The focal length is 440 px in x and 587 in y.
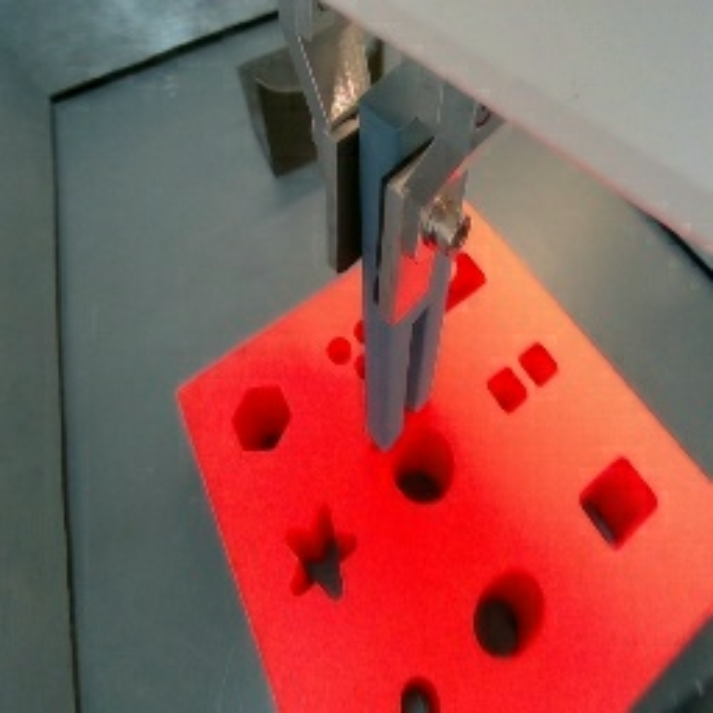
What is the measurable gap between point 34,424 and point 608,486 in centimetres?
37.6

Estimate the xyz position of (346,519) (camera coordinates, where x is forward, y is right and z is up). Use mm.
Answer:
(230, -1, -63)

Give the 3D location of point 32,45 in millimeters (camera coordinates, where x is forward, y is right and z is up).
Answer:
(494, -361, 269)

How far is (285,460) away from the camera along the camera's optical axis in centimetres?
24.6

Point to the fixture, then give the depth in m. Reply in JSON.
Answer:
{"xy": [282, 115], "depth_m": 0.392}

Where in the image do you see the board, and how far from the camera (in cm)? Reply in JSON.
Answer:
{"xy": [252, 572], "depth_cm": 22.1}

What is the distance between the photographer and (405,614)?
20.8cm

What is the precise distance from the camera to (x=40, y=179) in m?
0.425

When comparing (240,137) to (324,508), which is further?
(240,137)

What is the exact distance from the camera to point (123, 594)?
0.269 m

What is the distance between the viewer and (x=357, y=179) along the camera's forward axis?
0.424ft

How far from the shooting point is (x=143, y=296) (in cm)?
37.4

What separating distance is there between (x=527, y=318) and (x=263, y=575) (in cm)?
19.5

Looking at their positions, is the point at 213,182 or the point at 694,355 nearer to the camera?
the point at 694,355

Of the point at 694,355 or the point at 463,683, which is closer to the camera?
the point at 463,683

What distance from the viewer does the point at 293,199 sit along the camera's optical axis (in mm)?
412

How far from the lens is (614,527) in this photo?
0.257 m

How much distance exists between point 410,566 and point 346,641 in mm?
41

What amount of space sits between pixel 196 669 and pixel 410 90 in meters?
0.253
